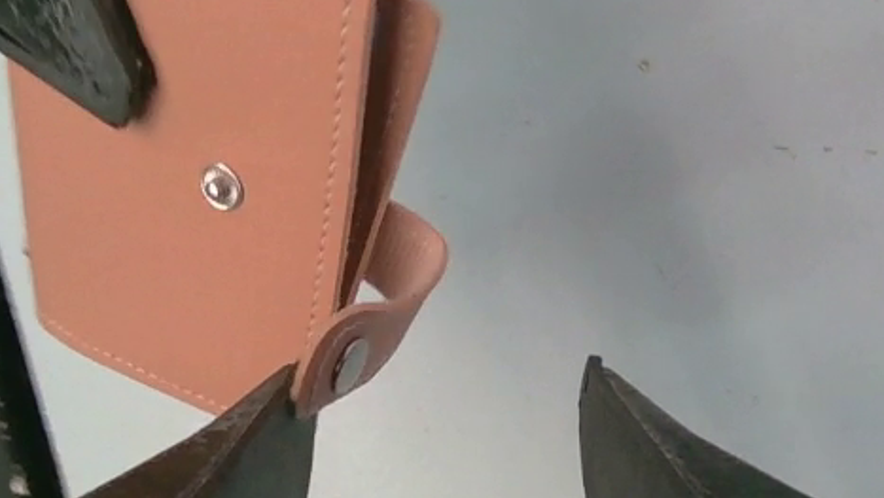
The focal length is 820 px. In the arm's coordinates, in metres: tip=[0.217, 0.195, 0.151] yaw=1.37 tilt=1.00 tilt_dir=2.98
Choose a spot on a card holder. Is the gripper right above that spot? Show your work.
Card holder: pixel (214, 218)
Spot straight below the gripper: (469, 380)
Gap right in the image ≈ -0.043 m
Gap up in the image ≈ 0.029 m
Image right, in the arm's axes = (cos(yaw), sin(yaw)) = (cos(1.37), sin(1.37)) = (0.199, 0.980)
Image up, in the arm's axes = (-sin(yaw), cos(yaw)) = (-0.980, 0.199)
Move = gap right × image right + gap up × image up = -0.043 × (0.199, 0.980) + 0.029 × (-0.980, 0.199) = (-0.037, -0.036) m
Goal = tip + move = (0.217, 0.195) + (-0.037, -0.036) = (0.180, 0.159) m
Length of the move = √((-0.037)² + (-0.036)²) = 0.052 m
Lined up (within 0.02 m)? 0.052 ≥ 0.02, so no
